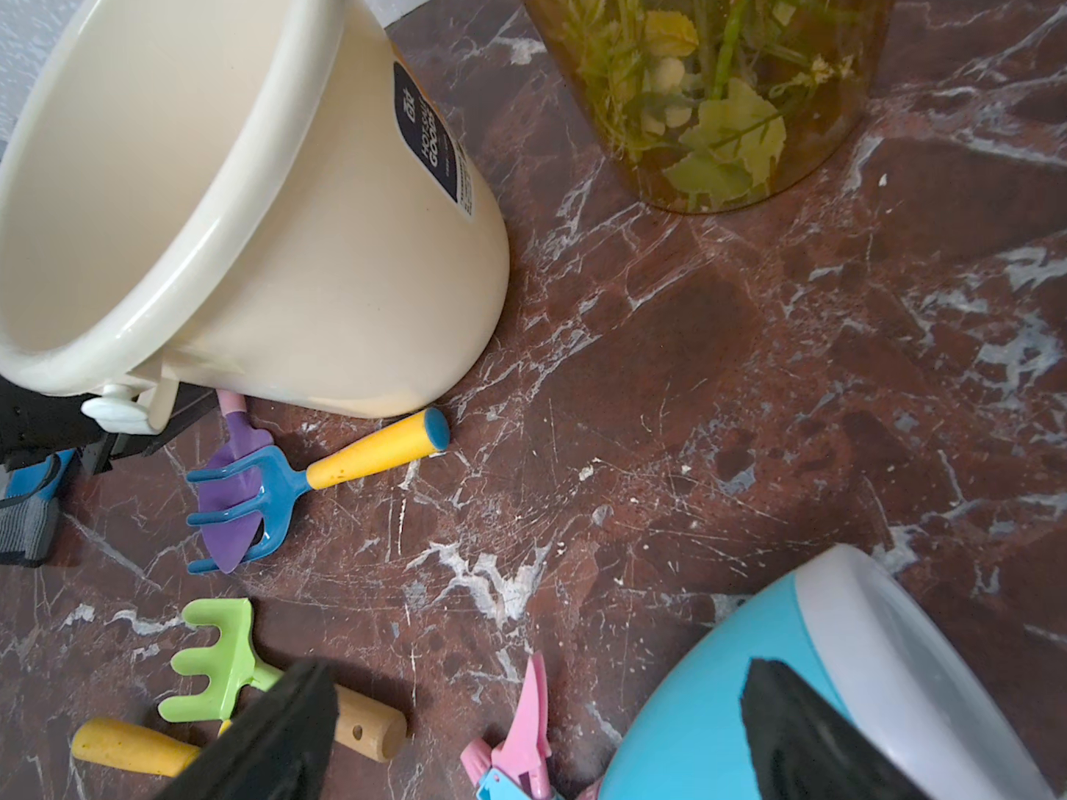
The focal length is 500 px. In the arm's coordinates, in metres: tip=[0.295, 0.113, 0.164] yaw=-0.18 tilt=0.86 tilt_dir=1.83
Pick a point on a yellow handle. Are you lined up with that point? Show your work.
Yellow handle: at (413, 437)
Spot straight below the gripper: (689, 609)
Gap right in the image ≈ -0.149 m
Gap up in the image ≈ 0.085 m
Image right, in the arm's axes = (cos(yaw), sin(yaw)) = (cos(-0.18), sin(-0.18)) = (0.984, -0.179)
Image up, in the arm's axes = (-sin(yaw), cos(yaw)) = (0.179, 0.984)
Move = gap right * image right + gap up * image up = -0.149 * (0.984, -0.179) + 0.085 * (0.179, 0.984) = (-0.131, 0.110) m
Target = tip + move = (0.295, 0.113) + (-0.131, 0.110) = (0.164, 0.223) m
Distance to move = sqrt((-0.131)^2 + 0.110^2) = 0.171 m
Lined up (within 0.02 m)? 0.171 >= 0.02, so no
